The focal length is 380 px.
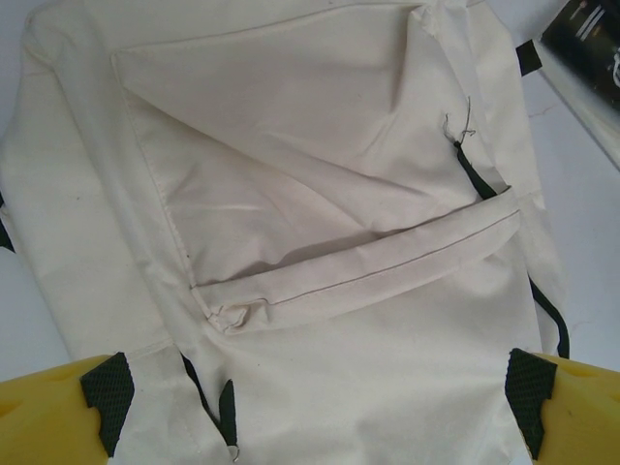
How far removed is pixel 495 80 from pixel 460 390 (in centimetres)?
24.5

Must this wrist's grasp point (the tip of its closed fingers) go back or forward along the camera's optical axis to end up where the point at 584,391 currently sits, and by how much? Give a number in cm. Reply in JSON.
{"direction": "back", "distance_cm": 2.4}

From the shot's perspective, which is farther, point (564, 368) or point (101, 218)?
point (101, 218)

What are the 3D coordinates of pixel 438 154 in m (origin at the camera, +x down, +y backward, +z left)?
(-0.054, -0.264, -0.089)

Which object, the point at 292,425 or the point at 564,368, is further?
the point at 292,425

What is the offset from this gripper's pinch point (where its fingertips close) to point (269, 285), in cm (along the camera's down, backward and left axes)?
(-0.4, -12.8, 2.5)

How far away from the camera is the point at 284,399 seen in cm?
24.6

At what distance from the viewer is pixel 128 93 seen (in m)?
0.217

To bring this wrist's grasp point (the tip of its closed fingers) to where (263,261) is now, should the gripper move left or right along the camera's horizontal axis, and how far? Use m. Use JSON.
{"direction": "left", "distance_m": 0.029}

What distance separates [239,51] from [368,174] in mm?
111

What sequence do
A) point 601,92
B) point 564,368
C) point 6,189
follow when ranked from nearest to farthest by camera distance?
point 564,368, point 6,189, point 601,92

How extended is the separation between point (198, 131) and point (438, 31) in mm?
197

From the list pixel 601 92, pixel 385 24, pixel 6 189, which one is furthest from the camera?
pixel 601 92

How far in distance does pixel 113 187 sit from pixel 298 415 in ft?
0.601

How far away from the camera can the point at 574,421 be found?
0.070 metres

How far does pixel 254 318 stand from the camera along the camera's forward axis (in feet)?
0.746

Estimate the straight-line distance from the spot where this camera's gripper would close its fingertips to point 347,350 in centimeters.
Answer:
16.1

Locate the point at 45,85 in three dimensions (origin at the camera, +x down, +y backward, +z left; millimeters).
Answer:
(-84, -216, 152)

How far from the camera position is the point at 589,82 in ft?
1.301

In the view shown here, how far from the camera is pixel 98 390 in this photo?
0.082m

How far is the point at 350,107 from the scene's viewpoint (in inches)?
9.68

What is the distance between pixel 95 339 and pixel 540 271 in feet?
1.105

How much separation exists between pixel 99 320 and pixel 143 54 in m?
0.157

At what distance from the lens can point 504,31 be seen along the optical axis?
310 millimetres

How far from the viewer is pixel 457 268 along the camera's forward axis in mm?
263

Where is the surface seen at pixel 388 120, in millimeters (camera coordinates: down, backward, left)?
(-73, -251, -52)

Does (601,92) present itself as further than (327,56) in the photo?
Yes
